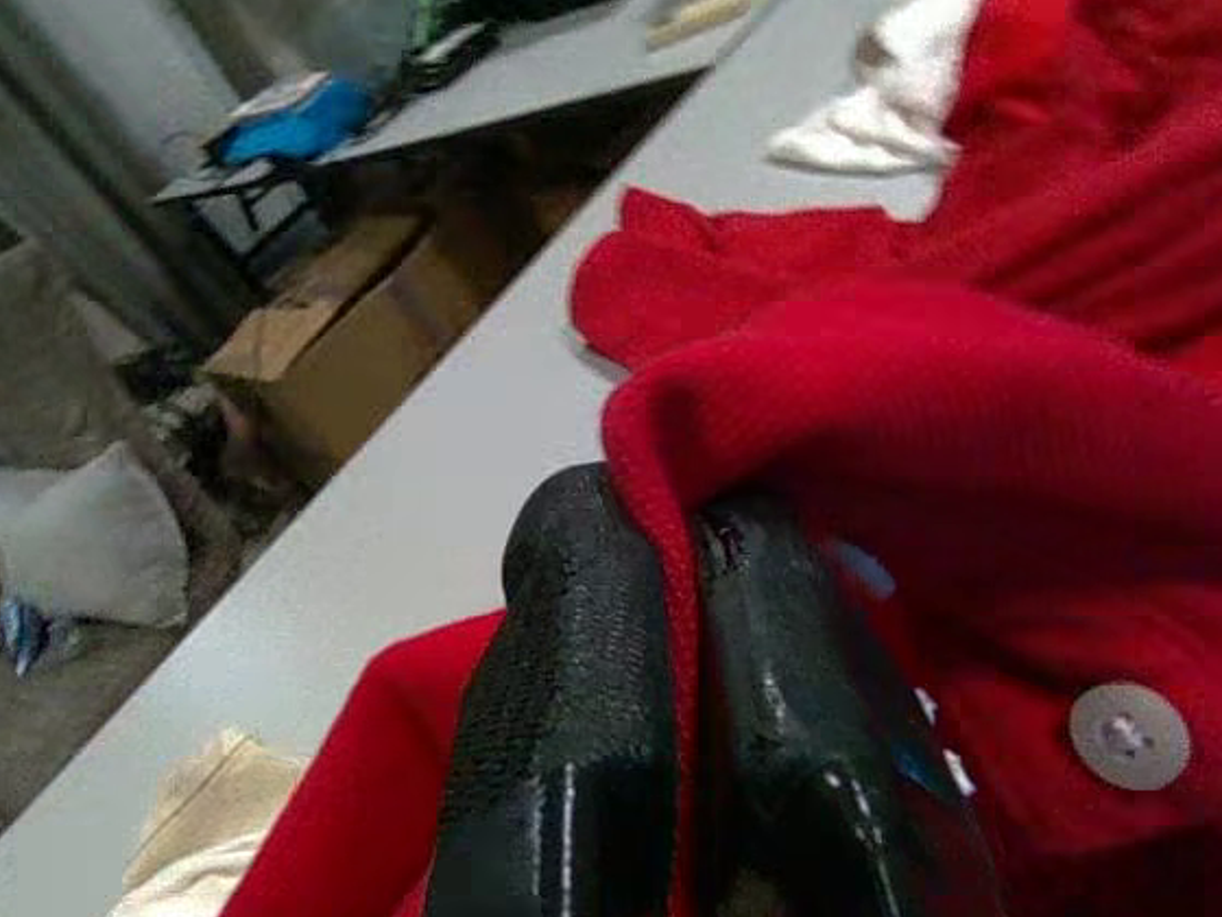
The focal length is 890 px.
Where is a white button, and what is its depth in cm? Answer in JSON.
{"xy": [1131, 736], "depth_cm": 8.8}
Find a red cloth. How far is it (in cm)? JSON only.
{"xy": [1059, 490], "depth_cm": 8.0}
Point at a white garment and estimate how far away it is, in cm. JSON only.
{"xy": [884, 129], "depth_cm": 59.0}
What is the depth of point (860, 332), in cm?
7.8
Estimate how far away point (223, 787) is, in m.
0.387
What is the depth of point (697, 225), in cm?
58.6
